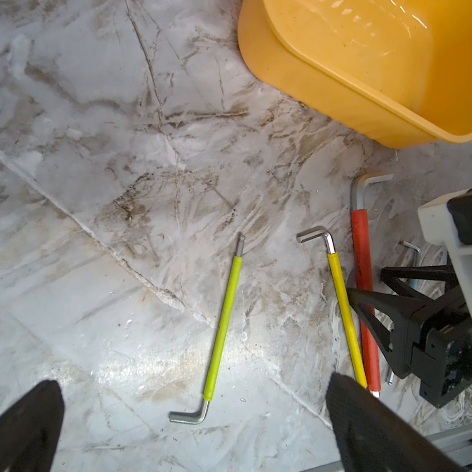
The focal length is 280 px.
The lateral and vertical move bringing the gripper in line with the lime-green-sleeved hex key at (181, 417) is 1 cm left and 15 cm down.
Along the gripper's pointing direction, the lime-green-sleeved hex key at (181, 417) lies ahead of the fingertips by 9 cm.
